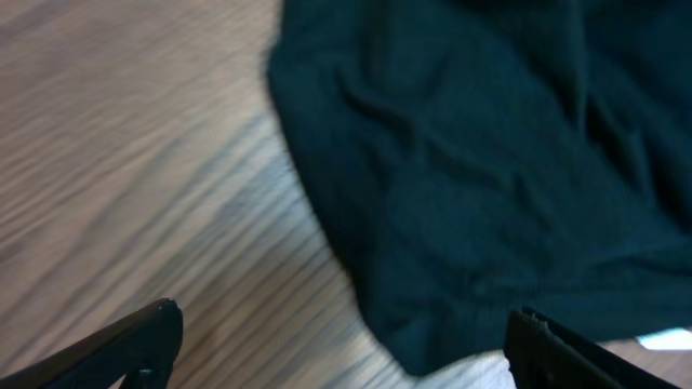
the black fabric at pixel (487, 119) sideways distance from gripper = 0.072 meters to the right.
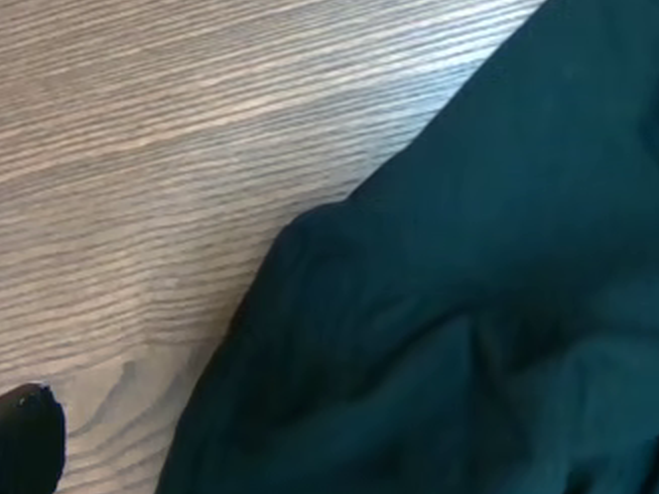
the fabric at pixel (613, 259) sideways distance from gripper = 0.098 meters to the right.
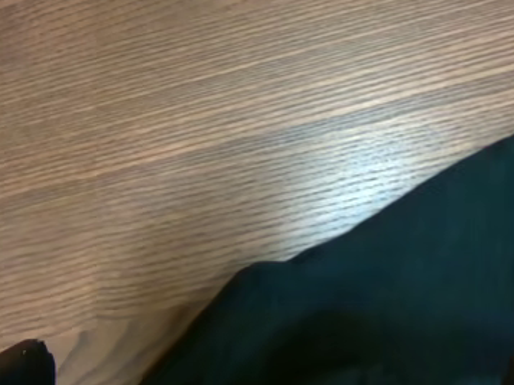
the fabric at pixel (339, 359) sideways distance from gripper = 0.034 meters to the right.
